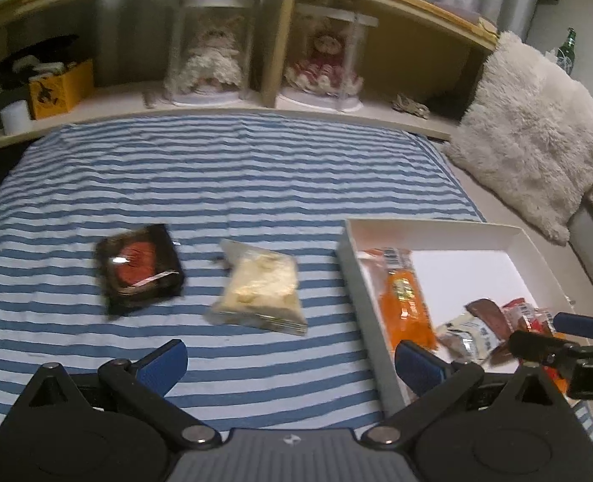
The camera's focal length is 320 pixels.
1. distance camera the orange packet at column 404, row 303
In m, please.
About 0.291m
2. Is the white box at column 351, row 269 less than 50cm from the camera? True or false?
True
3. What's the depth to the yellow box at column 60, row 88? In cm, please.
About 44.8cm
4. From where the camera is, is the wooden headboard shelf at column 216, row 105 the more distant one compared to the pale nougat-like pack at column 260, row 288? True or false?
True
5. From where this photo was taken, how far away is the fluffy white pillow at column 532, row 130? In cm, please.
About 47.2cm
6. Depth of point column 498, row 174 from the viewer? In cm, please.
About 55.2cm
